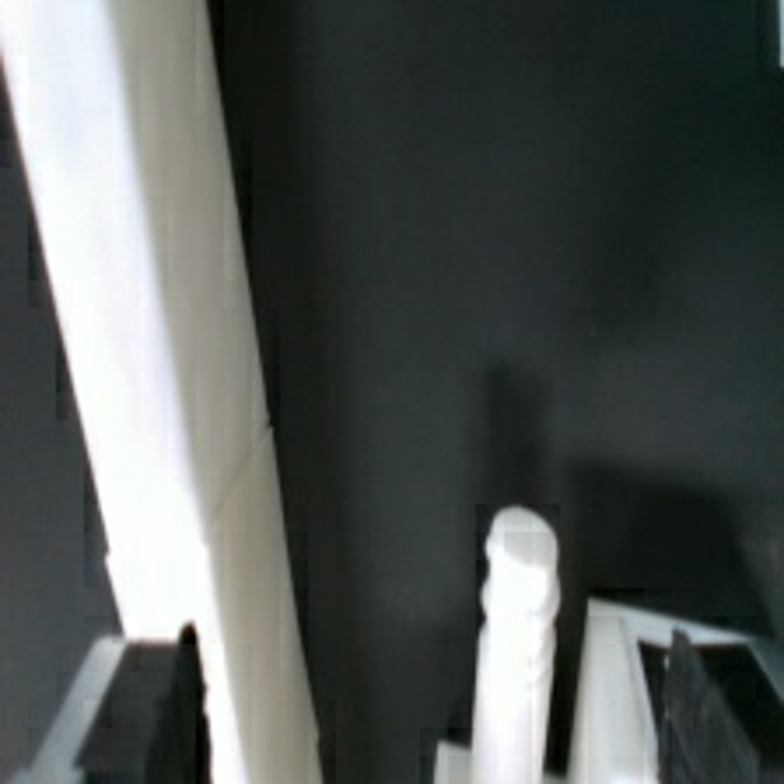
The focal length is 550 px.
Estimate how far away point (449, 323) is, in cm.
11.6
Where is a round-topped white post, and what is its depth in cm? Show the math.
Pixel: (519, 596)
Opposite edges: (482, 644), (556, 650)
Size in pixels = √((556 − 482)² + (650 − 644)²) = 74 px
True size ≈ 1.4 cm
Depth = focal length × true size / size in pixels = 550 × 1.4 / 74 = 10.4 cm
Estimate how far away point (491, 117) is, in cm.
10.6
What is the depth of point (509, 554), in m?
0.103
